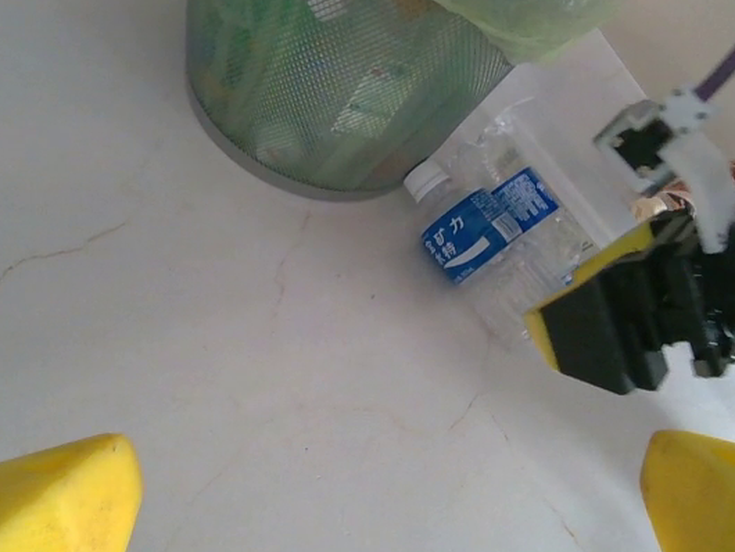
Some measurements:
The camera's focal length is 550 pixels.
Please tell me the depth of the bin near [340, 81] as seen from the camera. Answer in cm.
29.7
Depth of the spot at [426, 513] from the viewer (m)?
0.344
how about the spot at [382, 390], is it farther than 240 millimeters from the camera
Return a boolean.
True
